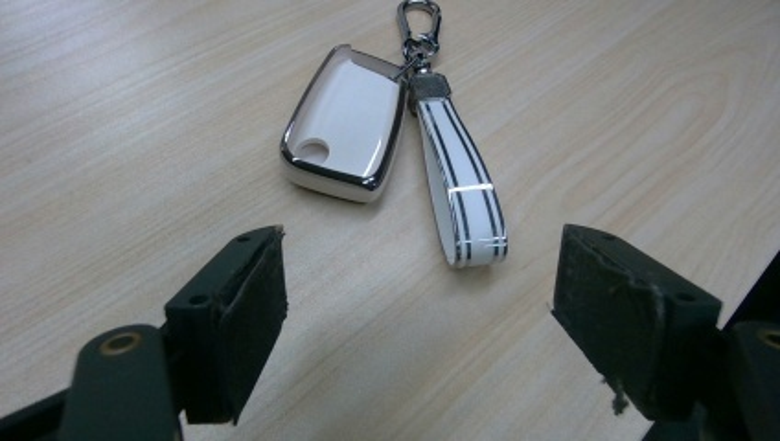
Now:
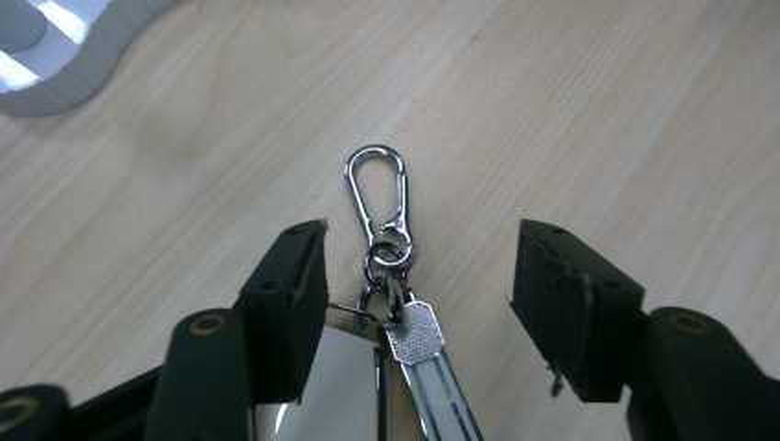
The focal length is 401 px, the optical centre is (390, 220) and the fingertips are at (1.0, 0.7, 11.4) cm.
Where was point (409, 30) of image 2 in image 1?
out of view
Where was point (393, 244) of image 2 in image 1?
[424, 46]
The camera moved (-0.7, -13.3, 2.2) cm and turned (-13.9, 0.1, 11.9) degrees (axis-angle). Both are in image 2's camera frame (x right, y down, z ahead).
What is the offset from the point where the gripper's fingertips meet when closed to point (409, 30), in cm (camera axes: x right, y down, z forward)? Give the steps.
Match in image 1: out of view, so can't triangulate
Depth ~ 16.3 cm
Right of the camera = (x - centre x) * depth / focal length = (409 - 390) * 16.3 / 401 = 0.8 cm
Down from the camera = (y - centre y) * depth / focal length = (30 - 220) * 16.3 / 401 = -7.7 cm
Offset = (right, down, depth) - fingertips = (0.8, -7.7, 16.3) - (1.0, 0.7, 11.4) = (-0.2, -8.4, 4.9) cm
Between the fingers? no
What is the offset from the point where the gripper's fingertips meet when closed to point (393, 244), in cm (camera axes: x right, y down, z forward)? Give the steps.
Match in image 1: (424, 46)
Lens distortion: small
Without the rotation = (424, 46) rotated by (13.9, -0.1, -11.9) degrees = (375, -89)
Disparity in y = -89 - 244 = -333 px
Pixels from centre = -89 - 220 = -309 px
Depth = (focal length * move down - pixels from centre * move ahead) / disparity = (401 * (-13.3) - (-309) * 2.2) / (-333) = (-5333.3 - (-679.8)) / (-333) = -4653.5 / (-333) = 14.0 cm
Right of the camera = (x - centre x) * depth / focal length = (393 - 390) * 14.0 / 401 = 0.1 cm
Down from the camera = (y - centre y) * depth / focal length = (244 - 220) * 14.0 / 401 = 0.8 cm
Offset = (right, down, depth) - fingertips = (0.1, 0.8, 14.0) - (1.0, 0.7, 11.4) = (-0.9, 0.1, 2.6) cm
Between the fingers? no
